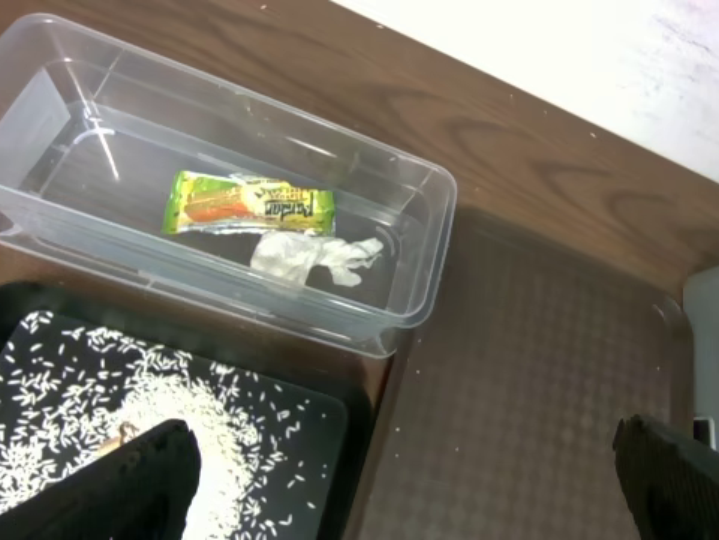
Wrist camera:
**Which border of the frame, right or left, lies furthest from the snack wrapper?**
right

**Does the part of the black tray at <15, 299> lie within pixel columns width / 2 to width?**
no

**If the camera rolled a full turn around its lens axis, which side of the image would the snack wrapper be on, right or left?**
left

